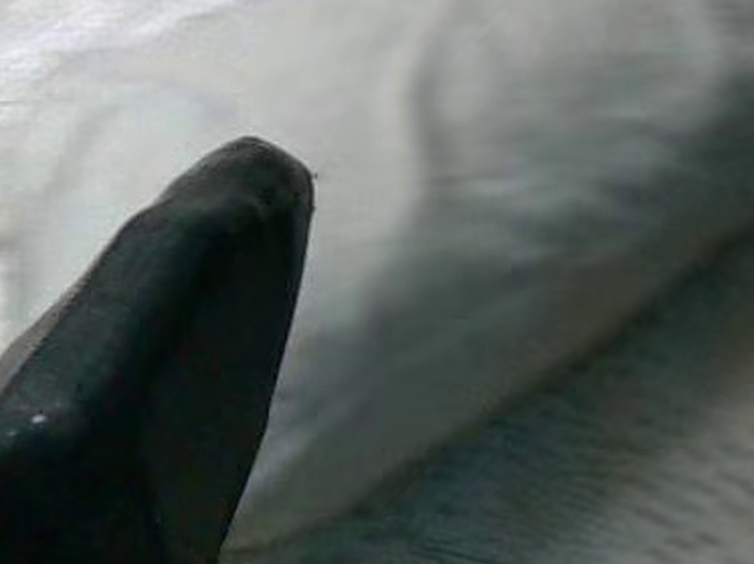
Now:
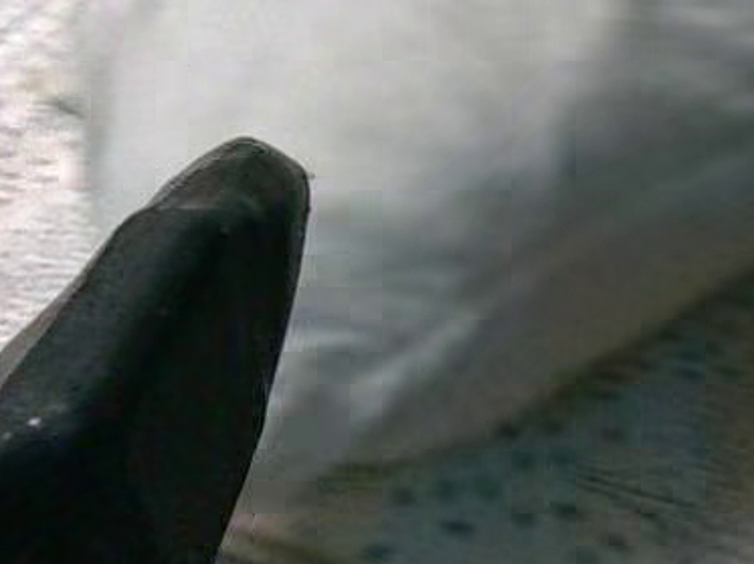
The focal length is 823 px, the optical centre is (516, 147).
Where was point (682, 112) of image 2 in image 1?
[469, 267]
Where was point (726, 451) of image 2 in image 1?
[534, 519]
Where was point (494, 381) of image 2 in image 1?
[326, 482]
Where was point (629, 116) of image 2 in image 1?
[425, 276]
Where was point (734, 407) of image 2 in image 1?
[544, 482]
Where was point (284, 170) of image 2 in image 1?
on the gripper
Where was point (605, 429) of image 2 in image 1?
[440, 506]
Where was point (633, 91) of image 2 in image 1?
[429, 256]
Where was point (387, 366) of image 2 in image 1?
hidden
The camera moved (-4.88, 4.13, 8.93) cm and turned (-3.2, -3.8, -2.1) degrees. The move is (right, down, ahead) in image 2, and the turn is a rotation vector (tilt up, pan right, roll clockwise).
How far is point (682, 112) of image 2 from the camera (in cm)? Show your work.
In image 1: (469, 267)
Lens distortion: small
With the camera's turn undone = (469, 267) rotated by (3.2, 3.8, 2.1) degrees = (520, 219)
Shift in x = 520 - 682 = -162 px
Pixels from centre = 520 - 516 = 4 px
Depth = (focal length × move right - pixels from centre × move ahead) / shift = (823 × (-4.88) - 4 × 8.93) / (-162) = (-4016.24 - 35.72) / (-162) = -4051.96 / (-162) = 25.0 cm
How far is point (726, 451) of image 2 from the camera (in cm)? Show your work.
In image 1: (534, 519)
Lens distortion: small
With the camera's turn undone = (534, 519) rotated by (3.2, 3.8, 2.1) degrees = (575, 467)
Shift in x = 575 - 726 = -151 px
Pixels from centre = 575 - 516 = 59 px
Depth = (focal length × move right - pixels from centre × move ahead) / shift = (823 × (-4.88) - 59 × 8.93) / (-151) = (-4016.24 - 526.87) / (-151) = -4543.11 / (-151) = 30.1 cm
